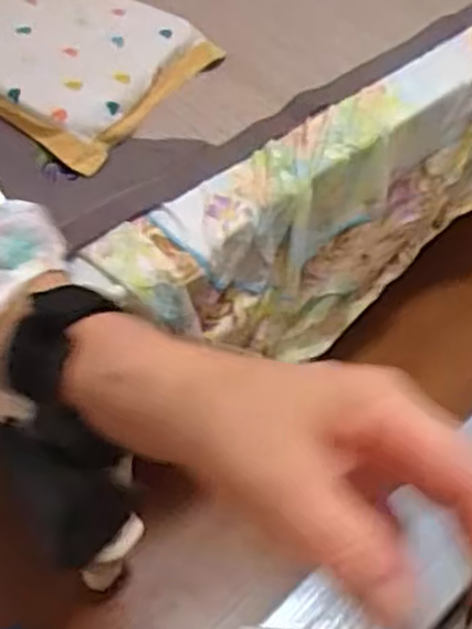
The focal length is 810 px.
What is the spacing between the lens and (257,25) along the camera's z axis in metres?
1.258

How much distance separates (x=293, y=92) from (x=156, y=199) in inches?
10.90

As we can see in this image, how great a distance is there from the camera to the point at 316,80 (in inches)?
44.89

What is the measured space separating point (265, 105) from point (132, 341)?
865 millimetres

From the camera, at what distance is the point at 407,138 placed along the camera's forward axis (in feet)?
3.821

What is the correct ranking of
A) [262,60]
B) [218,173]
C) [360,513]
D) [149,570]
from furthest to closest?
[149,570], [262,60], [218,173], [360,513]

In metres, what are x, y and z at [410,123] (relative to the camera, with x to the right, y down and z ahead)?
(0.247, -0.271, 1.145)

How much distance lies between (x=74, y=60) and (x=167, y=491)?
0.650m

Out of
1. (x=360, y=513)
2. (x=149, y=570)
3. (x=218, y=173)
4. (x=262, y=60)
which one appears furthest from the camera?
(x=149, y=570)

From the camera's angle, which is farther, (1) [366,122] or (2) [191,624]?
(2) [191,624]

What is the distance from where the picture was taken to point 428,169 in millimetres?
1285

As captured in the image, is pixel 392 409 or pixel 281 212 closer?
pixel 392 409

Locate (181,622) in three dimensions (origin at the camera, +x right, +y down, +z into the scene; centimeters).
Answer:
(-8.4, 46.6, 127.5)

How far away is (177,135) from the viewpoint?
1.044 metres

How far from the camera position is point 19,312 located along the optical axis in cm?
31.9

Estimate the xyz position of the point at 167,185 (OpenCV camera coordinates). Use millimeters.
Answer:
(-86, -163, 1012)

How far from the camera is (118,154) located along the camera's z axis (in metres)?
1.020

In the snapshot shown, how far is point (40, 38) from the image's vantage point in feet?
3.458

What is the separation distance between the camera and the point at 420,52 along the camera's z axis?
1.194 meters

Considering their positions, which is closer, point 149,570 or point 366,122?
point 366,122

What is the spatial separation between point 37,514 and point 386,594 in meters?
1.110

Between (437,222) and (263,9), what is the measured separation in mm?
477

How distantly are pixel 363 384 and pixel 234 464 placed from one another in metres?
0.048
